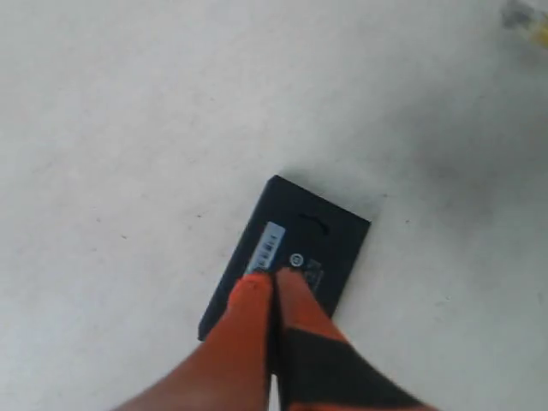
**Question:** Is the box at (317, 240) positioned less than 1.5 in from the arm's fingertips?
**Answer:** No.

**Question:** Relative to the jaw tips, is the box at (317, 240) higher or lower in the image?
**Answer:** Higher.

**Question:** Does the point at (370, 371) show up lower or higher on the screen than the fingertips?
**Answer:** Lower.

